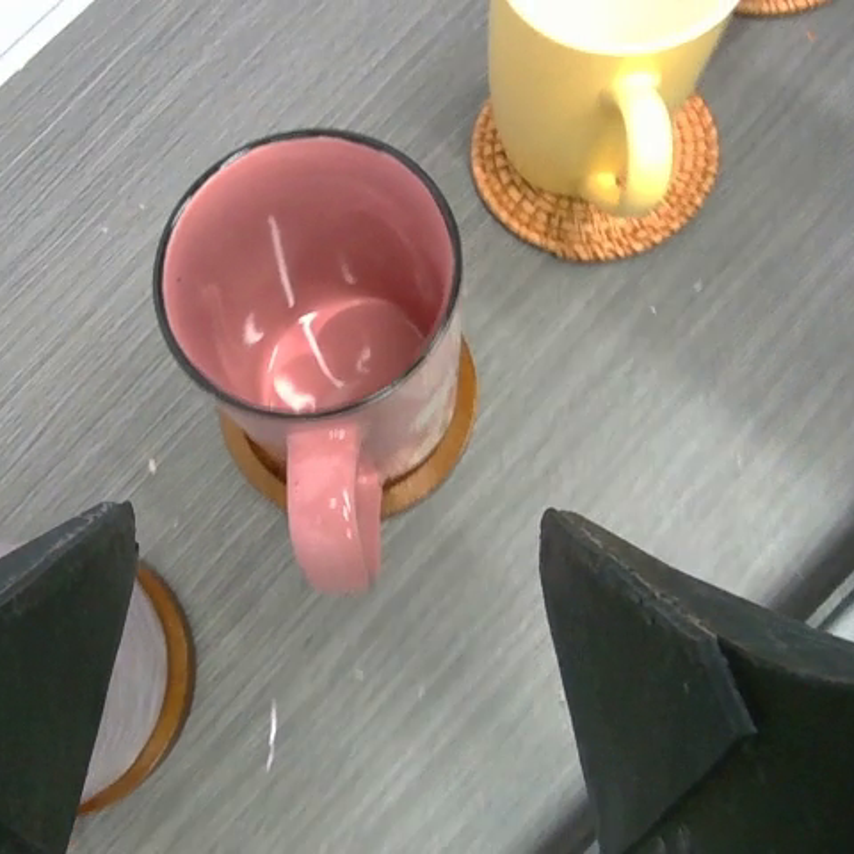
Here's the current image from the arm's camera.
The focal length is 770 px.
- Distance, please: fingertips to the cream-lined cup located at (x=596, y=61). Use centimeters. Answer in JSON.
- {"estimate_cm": 18.0}
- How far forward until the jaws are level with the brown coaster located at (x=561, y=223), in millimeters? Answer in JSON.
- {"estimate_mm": 202}
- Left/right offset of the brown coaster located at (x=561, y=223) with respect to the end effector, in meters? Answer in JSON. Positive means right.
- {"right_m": 0.095}
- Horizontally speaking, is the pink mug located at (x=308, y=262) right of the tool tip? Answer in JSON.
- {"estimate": false}
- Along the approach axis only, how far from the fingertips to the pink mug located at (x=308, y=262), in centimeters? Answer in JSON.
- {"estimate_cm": 14.6}
